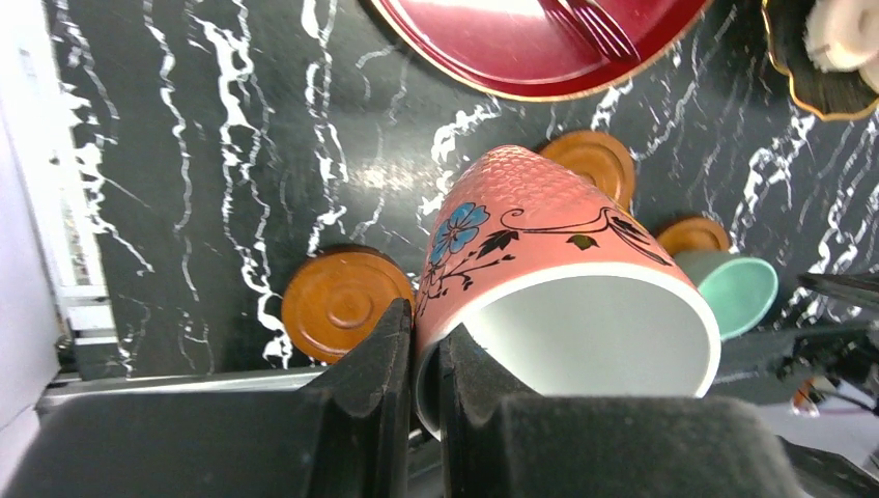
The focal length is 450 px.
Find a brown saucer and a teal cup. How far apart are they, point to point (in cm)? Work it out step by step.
Brown saucer: pixel (343, 289), depth ≈ 36.9 cm
Teal cup: pixel (734, 279), depth ≈ 41.5 cm
Gap in the image plane ≈ 35.5 cm
Depth gap = 41.5 - 36.9 = 4.6 cm
Distance = √(gap in the image plane² + depth gap²) = √(35.5² + 4.6²) = 35.8 cm
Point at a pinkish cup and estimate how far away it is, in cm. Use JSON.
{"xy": [569, 295], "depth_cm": 17.0}
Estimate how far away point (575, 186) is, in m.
0.14
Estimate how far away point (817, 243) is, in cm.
50.4
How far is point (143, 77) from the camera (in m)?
0.28
